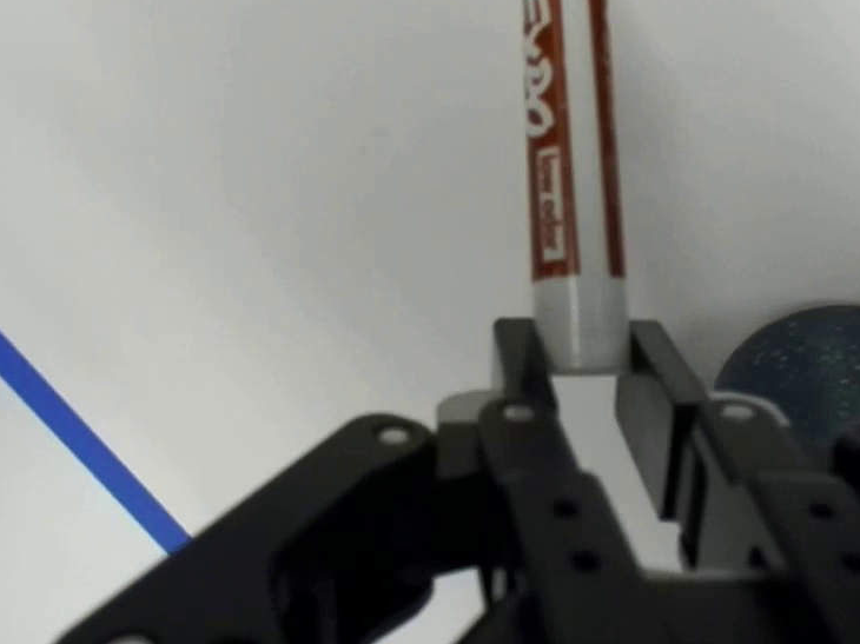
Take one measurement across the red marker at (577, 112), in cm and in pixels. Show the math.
Physical span: about 1.6 cm
Edge pixels: (525, 115), (613, 111)
Span in pixels = sqrt((613 - 525)^2 + (115 - 111)^2) = 88 px
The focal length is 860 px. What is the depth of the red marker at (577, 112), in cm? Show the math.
Depth = focal length * physical span / span in pixels = 860 * 1.6 / 88 = 15.6 cm
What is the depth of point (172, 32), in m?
0.325
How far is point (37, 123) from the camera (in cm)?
35.9
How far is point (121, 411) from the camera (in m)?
0.425
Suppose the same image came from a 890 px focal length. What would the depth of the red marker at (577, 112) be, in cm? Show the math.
Depth = focal length * physical span / span in pixels = 890 * 1.6 / 88 = 16.2 cm
